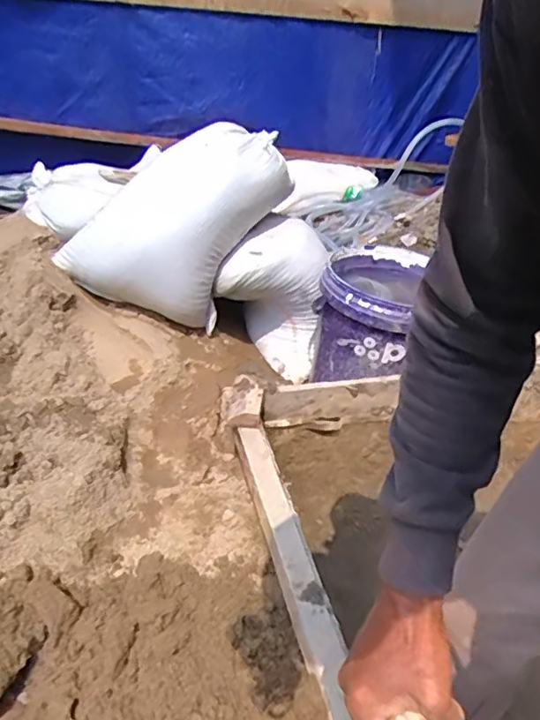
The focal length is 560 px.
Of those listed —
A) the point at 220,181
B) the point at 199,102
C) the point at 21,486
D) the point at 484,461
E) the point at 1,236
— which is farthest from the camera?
the point at 199,102

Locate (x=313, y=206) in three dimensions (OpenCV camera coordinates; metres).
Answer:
(0.168, -0.588, 2.158)

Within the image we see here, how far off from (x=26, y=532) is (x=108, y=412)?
25.8 cm

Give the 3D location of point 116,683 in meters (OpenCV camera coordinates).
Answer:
(-0.191, 0.401, 0.697)

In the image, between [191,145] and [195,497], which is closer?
[195,497]

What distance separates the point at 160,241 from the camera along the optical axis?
1.160 meters

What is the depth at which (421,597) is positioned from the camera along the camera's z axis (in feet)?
1.337

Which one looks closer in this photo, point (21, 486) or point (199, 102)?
point (21, 486)

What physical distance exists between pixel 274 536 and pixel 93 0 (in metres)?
2.046

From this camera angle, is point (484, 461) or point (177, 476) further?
point (177, 476)

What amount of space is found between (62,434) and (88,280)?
393mm

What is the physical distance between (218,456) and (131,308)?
1.414ft

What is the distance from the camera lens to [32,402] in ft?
3.459

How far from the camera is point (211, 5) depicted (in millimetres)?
2055

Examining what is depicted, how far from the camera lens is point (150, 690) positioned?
0.662 metres

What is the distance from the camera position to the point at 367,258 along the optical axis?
1.296 metres

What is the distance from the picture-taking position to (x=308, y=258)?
130.5 centimetres

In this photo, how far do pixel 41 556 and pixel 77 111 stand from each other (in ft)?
5.465

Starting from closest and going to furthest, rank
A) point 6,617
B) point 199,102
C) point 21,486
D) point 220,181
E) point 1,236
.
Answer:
point 6,617
point 21,486
point 220,181
point 1,236
point 199,102

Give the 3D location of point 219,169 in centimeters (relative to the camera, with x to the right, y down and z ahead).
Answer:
(-10.7, -40.2, 118.7)

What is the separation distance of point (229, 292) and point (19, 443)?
1.798 ft

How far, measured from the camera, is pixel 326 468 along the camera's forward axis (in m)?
1.200

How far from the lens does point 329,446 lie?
45.64 inches
